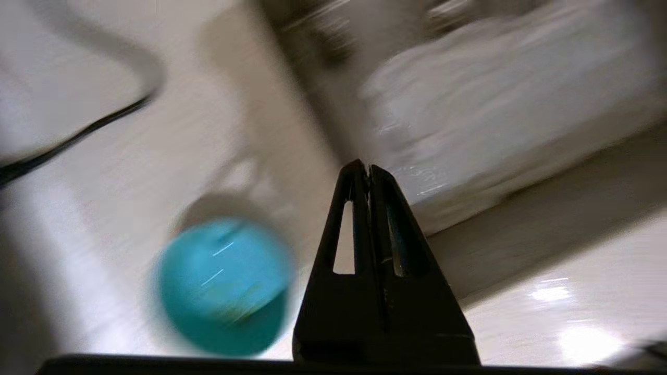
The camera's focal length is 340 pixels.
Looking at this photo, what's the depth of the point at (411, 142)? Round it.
About 51 cm
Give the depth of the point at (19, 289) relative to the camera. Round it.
About 31 cm
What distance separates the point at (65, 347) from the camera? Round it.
About 31 cm
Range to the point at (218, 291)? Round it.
About 30 cm
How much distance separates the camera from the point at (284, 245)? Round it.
About 31 cm
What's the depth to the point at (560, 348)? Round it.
About 32 cm
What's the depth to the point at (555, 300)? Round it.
About 32 cm
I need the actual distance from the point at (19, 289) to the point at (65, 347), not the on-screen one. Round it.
About 7 cm
